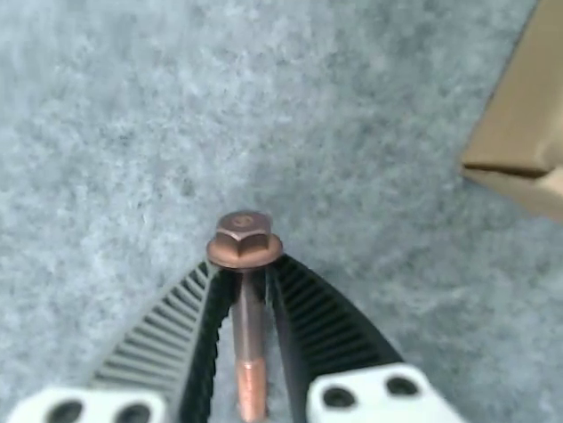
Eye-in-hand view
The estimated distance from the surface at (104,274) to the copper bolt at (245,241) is 2.2 inches.
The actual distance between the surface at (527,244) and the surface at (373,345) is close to 3.8 inches.
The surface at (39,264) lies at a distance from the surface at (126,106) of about 2.3 inches.
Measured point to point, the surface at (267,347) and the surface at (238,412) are 1.1 inches apart.
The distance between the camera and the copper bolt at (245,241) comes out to 4.4 inches.
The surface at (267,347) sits 5.4 inches from the camera.
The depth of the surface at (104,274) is 5.3 inches.
